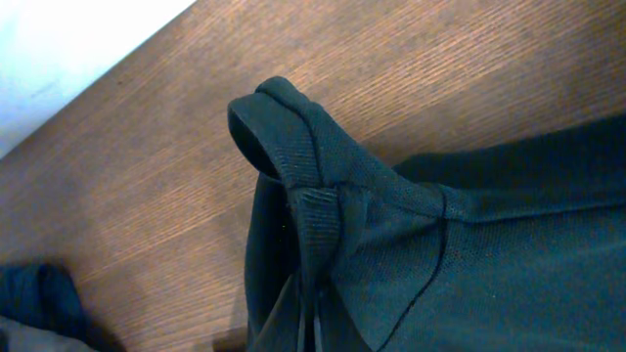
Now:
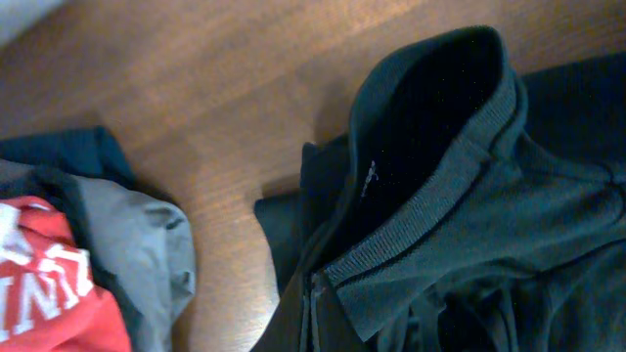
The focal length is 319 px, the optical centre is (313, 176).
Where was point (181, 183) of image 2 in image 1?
[128, 323]
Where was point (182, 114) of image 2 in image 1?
[129, 250]
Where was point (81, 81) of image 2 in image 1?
[41, 211]
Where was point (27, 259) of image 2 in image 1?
out of view
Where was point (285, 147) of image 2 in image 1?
[230, 292]
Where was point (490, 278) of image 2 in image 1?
out of view
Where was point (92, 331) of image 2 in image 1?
out of view
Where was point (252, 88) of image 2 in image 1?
[195, 226]
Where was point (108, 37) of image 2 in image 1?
[65, 170]
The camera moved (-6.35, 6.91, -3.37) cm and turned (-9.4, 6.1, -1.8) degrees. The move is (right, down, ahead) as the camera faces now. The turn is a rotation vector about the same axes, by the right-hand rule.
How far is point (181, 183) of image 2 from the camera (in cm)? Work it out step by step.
In image 1: (128, 323)
Lens distortion: small
Corrected for the turn = (128, 323) rotated by (9.4, -6.1, 1.8) degrees = (89, 265)
Shift in x = 89 - 181 = -92 px
Pixels from centre = 89 - 313 = -224 px
Depth = (focal length × move right - pixels from centre × move ahead) / shift = (319 × (-6.35) - (-224) × (-3.37)) / (-92) = (-2025.65 - 754.88) / (-92) = -2780.53 / (-92) = 30.2 cm
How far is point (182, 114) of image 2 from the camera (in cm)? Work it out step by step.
In image 1: (129, 250)
Lens distortion: small
Corrected for the turn = (129, 250) rotated by (9.4, -6.1, 1.8) degrees = (84, 193)
Shift in x = 84 - 182 = -98 px
Pixels from centre = 84 - 313 = -229 px
Depth = (focal length × move right - pixels from centre × move ahead) / shift = (319 × (-6.35) - (-229) × (-3.37)) / (-98) = (-2025.65 - 771.73) / (-98) = -2797.38 / (-98) = 28.5 cm
